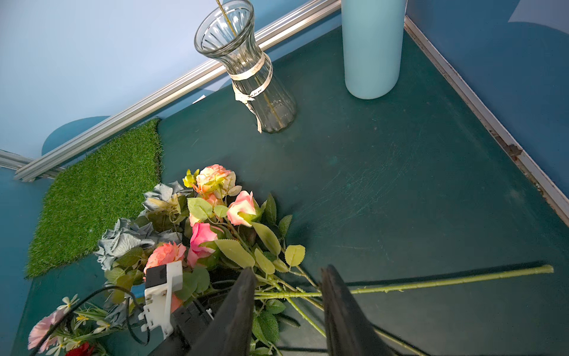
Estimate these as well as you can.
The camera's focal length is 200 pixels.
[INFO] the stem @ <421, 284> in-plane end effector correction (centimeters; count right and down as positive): [18.5, 17.0]
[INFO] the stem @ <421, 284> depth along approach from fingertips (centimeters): 12.0
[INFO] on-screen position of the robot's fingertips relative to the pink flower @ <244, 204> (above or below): below
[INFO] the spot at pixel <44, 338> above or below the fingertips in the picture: below
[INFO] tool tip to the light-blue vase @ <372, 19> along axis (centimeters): 26.2
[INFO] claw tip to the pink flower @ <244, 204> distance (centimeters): 28.6
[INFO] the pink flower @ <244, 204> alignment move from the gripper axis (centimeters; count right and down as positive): [-8.1, 13.2]
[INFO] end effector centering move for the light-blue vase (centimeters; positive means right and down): [11.2, -13.6]
